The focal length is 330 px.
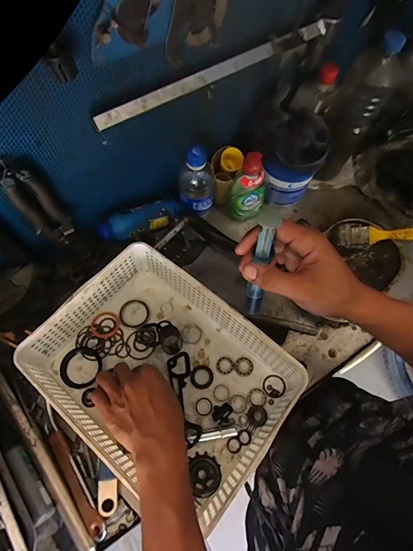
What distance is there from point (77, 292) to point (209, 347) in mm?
219

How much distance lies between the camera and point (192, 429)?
45.9cm

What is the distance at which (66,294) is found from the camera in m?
0.581

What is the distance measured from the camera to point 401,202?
0.649 m

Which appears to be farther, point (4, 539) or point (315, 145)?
point (315, 145)

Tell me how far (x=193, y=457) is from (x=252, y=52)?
568mm

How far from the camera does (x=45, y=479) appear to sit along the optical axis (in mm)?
457

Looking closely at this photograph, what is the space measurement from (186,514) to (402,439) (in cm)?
22.1

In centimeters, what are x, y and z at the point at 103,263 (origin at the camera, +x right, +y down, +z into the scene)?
(-18.9, -2.3, 60.7)

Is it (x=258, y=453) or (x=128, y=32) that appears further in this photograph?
(x=258, y=453)

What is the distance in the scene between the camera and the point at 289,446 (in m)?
0.471

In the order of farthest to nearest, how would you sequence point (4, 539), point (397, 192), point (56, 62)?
point (397, 192)
point (4, 539)
point (56, 62)

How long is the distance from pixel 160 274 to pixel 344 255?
33.9 cm

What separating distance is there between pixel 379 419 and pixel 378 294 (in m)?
0.163

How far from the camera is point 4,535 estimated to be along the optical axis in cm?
37.4

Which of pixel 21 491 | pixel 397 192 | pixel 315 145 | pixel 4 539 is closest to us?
pixel 4 539

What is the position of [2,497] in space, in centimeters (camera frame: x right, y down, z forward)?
(-23.7, 25.8, 38.2)

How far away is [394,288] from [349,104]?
1.026 ft

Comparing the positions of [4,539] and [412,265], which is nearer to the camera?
[4,539]

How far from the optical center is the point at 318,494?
1.066 feet

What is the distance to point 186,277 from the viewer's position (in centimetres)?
50.0

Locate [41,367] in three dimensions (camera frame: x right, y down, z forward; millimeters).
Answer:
(-248, 138, 495)

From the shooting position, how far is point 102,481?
17.83 inches
